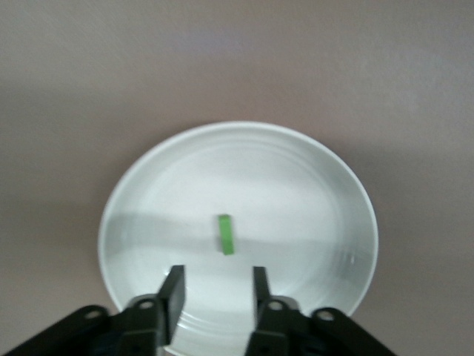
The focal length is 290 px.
Q: How far forward of the tool tip is the beige plate at [296, 186], along the tool axis?
1. 5.4 centimeters 2. 19.2 centimeters 3. 8.3 centimeters 4. 12.6 centimeters
A: 1. 5.4 centimeters
Q: Measure the sideways offset of the beige plate at [296, 186] from the jaws.
1. right 5.4 centimeters 2. left 5.4 centimeters
A: 1. right 5.4 centimeters
Q: Gripper-frame vertical error to the beige plate at [296, 186]?
1. down 4.8 centimeters 2. up 4.8 centimeters
A: 2. up 4.8 centimeters
